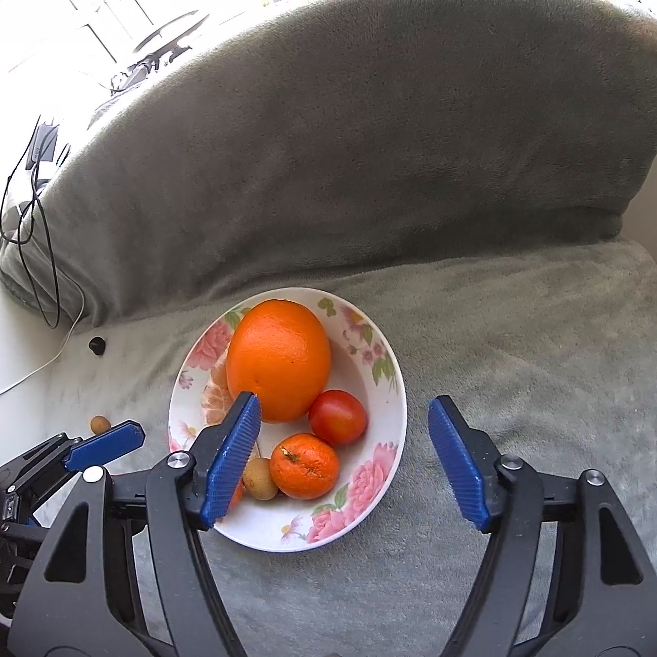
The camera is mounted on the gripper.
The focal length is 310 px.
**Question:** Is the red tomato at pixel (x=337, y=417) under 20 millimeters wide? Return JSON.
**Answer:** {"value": false}

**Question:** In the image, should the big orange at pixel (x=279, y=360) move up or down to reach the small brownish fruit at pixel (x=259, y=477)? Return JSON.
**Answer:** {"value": "down"}

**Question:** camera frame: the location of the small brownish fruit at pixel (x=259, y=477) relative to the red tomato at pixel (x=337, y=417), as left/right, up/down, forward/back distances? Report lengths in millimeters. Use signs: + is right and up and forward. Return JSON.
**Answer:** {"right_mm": -49, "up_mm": -44, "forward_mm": 3}

